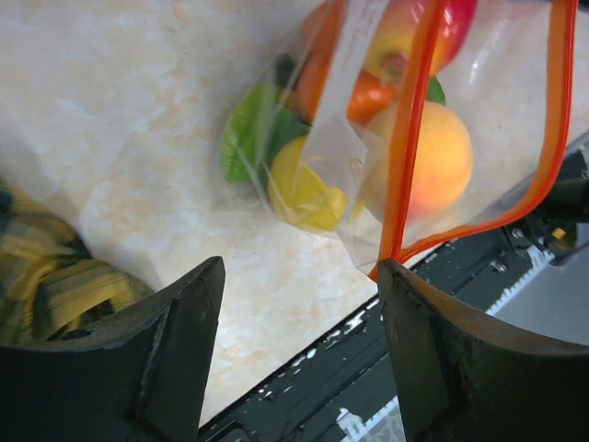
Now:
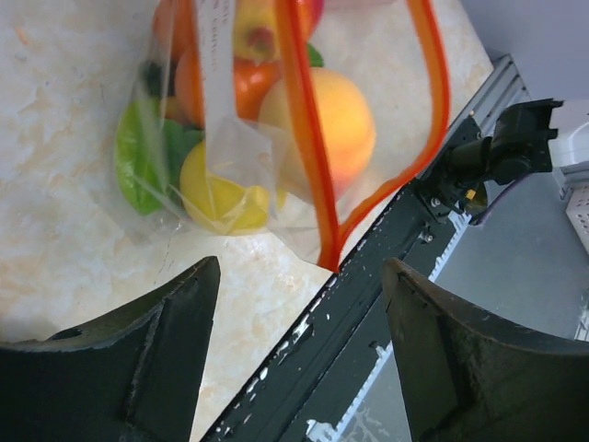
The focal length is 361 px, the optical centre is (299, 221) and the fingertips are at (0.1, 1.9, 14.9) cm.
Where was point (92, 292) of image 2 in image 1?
[185, 241]
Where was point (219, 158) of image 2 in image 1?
[315, 151]
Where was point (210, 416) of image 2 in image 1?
[257, 377]
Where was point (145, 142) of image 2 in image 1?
[257, 120]
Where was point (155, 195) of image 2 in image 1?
[247, 168]
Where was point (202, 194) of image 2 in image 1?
[287, 180]
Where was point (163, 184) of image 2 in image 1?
[257, 160]
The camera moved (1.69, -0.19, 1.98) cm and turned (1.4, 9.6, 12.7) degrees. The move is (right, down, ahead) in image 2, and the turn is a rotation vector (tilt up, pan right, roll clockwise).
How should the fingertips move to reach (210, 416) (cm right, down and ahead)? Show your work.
Same point in image 1: (257, 377)
Lens distortion: small
Corrected for the turn = (257, 377) rotated by (-1.4, -9.6, -12.7) degrees = (232, 404)
Disparity in x = 232 - 210 = 22 px
Pixels from centre = 232 - 299 = -67 px
Depth = (focal length · move right - pixels from centre · move ahead) / disparity = (361 · 1.69 - (-67) · 1.98) / 22 = (610.09 - (-132.66)) / 22 = 742.75 / 22 = 33.8 cm
Right of the camera ≈ -8.4 cm
Down from the camera ≈ 18.5 cm
From the fingertips = (right, down, depth) - fingertips = (-8.4, 18.5, 33.8) - (0.1, 1.9, 14.9) = (-8.5, 16.6, 18.9) cm
If I closed now, would that point be between the fingertips? no
